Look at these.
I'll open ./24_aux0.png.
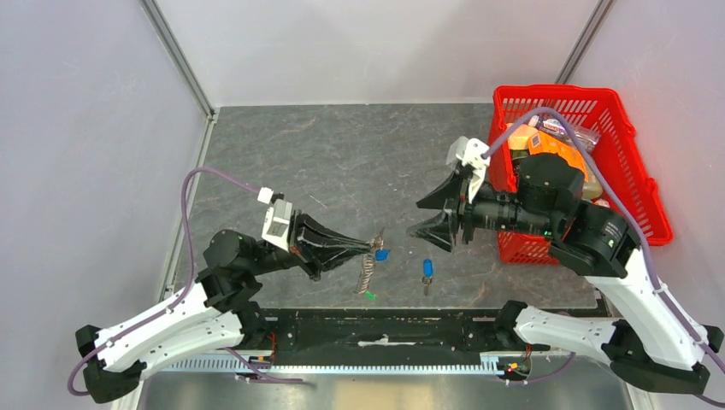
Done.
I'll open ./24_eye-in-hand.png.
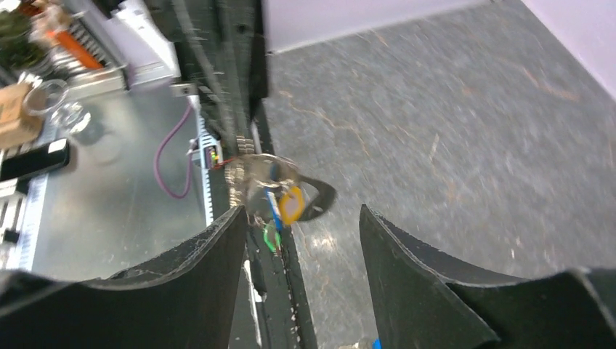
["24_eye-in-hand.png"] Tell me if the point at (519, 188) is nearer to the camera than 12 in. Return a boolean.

False

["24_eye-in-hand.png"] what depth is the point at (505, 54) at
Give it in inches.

Approximately 28.3 in.

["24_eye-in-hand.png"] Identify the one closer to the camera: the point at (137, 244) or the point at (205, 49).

The point at (205, 49).

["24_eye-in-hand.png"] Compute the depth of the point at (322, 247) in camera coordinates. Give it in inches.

Approximately 21.8 in.

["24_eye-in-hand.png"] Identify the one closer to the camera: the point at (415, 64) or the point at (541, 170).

The point at (541, 170).

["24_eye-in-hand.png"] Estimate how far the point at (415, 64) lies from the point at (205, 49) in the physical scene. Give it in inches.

Approximately 25.3 in.

